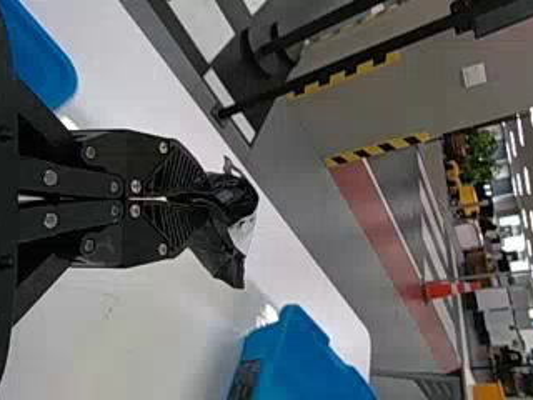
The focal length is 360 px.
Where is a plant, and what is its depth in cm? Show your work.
Pixel: (480, 164)
Opposite edges: (466, 156), (494, 158)
Size in pixels = √((494 − 466)² + (158 − 156)²) = 28 px
Actual size ≈ 69.6 cm
Depth = focal length × actual size ÷ size in pixels = 360 × 69.6 ÷ 28 = 894.9 cm
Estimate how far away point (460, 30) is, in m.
1.33
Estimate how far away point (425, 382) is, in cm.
221.1
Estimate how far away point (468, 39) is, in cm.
200.7
